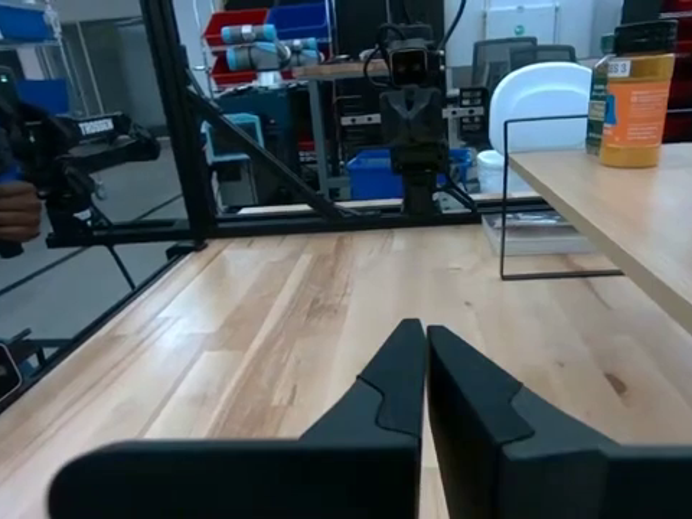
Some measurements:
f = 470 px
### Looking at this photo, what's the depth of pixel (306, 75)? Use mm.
2454 millimeters

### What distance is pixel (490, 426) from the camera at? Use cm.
6.1 centimeters

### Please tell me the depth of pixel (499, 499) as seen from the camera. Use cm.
5.8 centimeters

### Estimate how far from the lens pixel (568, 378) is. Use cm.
36.1 centimeters

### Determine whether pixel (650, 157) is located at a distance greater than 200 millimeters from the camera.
yep

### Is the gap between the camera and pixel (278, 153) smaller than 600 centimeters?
yep

